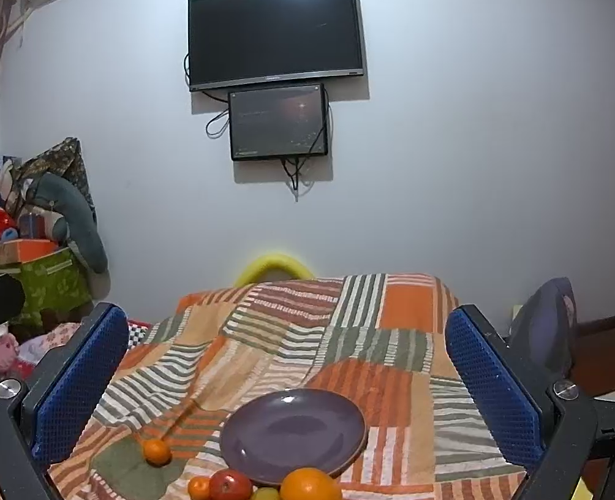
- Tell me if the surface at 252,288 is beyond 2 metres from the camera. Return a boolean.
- false
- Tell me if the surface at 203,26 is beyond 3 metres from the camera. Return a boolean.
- false
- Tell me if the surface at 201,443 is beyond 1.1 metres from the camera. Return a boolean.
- false
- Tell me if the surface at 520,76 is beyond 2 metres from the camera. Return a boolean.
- false
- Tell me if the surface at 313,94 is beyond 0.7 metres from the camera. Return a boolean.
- true
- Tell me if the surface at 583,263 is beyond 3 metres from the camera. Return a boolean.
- false
